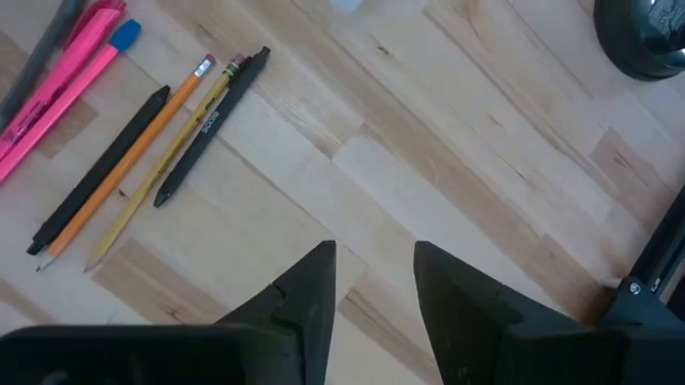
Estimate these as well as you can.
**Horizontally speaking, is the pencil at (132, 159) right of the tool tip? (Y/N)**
N.

